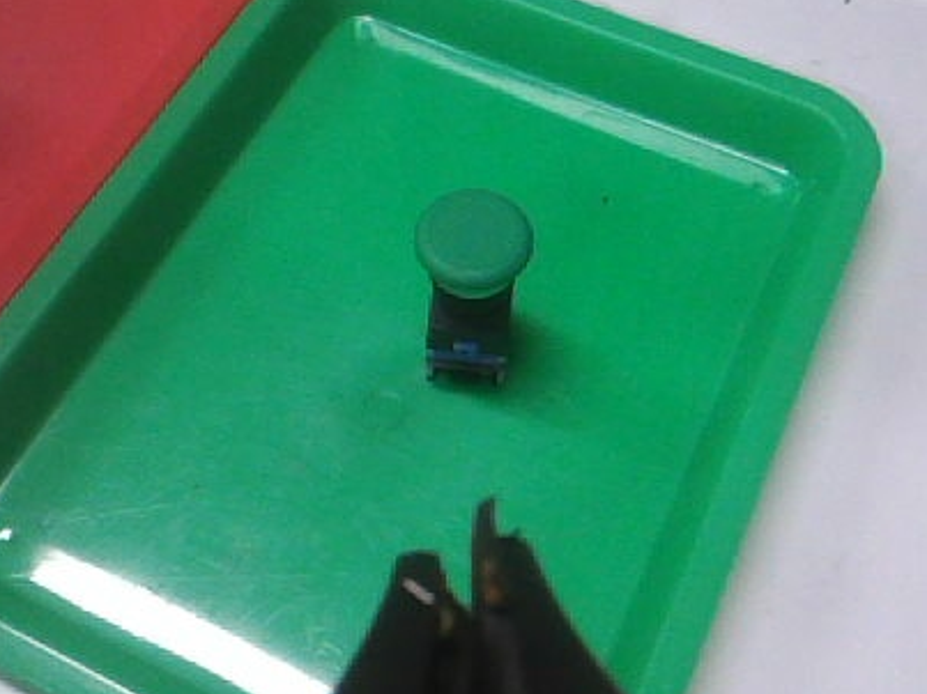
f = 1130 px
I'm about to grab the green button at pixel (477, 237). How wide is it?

3.7 cm

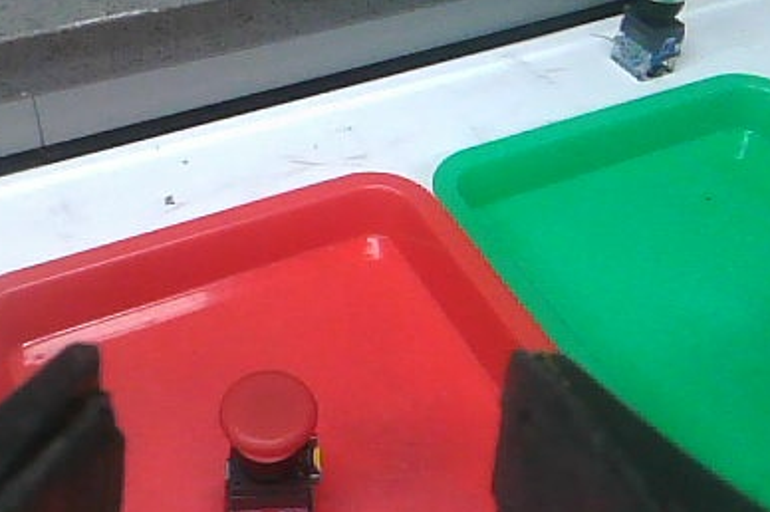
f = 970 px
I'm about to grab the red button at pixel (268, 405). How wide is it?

3.5 cm

